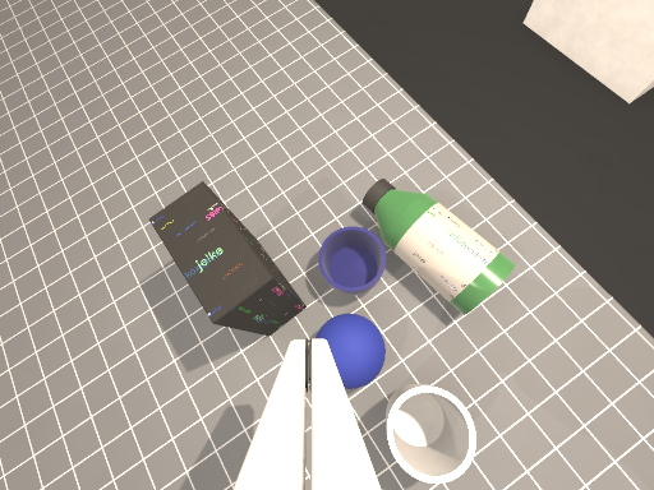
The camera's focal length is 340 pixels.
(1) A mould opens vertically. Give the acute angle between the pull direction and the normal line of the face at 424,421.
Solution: 0 degrees.
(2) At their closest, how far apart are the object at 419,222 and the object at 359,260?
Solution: 0.5 centimetres.
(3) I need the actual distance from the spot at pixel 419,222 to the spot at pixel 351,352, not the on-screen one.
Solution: 11.2 centimetres.
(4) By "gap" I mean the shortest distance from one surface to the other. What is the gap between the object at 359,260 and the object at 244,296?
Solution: 2.7 centimetres.
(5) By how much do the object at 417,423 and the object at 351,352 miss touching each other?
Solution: 1.8 centimetres.
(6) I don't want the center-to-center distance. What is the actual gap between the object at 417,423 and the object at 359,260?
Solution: 7.7 centimetres.
